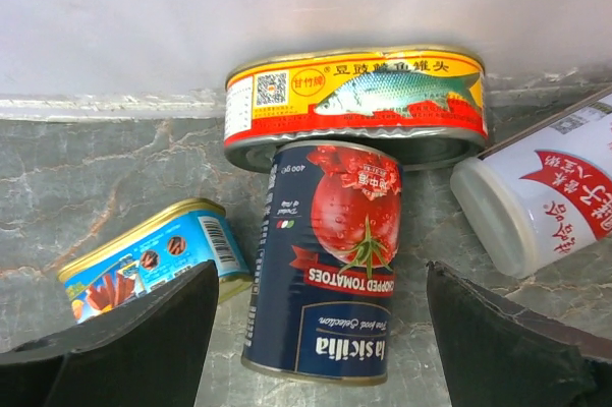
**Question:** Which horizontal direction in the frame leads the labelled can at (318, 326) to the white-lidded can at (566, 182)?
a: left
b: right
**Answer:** b: right

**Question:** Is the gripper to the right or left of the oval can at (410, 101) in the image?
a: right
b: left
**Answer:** b: left

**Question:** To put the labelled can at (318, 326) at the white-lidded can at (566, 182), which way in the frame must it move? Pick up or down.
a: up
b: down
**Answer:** a: up

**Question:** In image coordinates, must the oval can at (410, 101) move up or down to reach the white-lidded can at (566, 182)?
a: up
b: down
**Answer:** b: down

